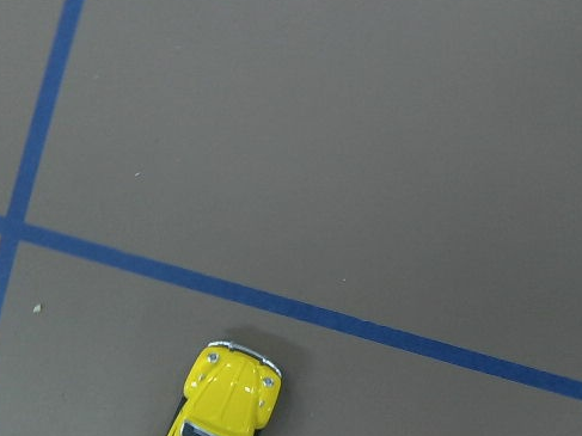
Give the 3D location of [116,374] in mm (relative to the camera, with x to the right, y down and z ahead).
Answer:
(-98, 88, 320)

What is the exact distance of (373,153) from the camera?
0.992ft

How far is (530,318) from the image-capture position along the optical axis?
30.2 centimetres

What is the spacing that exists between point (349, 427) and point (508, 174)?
0.167m

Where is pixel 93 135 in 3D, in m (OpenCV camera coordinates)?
(-0.108, -0.045, 0.311)

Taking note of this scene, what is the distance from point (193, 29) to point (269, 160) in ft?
0.269

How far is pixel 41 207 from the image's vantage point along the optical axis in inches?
12.43

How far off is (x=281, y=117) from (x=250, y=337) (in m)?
0.124

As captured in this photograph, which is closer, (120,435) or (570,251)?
(570,251)

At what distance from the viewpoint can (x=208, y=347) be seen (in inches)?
11.97

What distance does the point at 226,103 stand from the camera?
1.003 feet

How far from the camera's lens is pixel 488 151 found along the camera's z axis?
29.8 cm

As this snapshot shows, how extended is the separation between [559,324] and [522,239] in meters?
0.052

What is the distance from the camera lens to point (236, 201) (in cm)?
30.9

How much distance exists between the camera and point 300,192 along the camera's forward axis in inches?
12.05

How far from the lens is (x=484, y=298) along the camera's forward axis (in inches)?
11.94

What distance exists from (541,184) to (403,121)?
84 millimetres

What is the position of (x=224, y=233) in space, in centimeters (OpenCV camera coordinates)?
(-3.7, 0.9, 31.0)

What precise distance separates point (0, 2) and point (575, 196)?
0.331m
